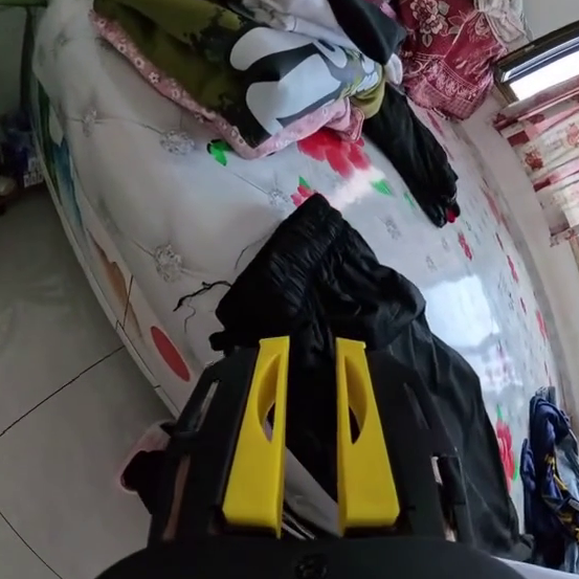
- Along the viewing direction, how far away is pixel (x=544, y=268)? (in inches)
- Estimated at 57.6 inches.
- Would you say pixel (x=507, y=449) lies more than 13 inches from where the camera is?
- Yes.
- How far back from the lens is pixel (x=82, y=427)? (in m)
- The camera is 0.656 metres from pixel (x=82, y=427).
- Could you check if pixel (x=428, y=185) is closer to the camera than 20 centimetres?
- No.
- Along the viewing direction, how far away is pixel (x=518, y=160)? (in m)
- Depth: 1.343 metres.
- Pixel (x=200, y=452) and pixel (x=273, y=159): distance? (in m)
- The distance is about 0.318 metres.
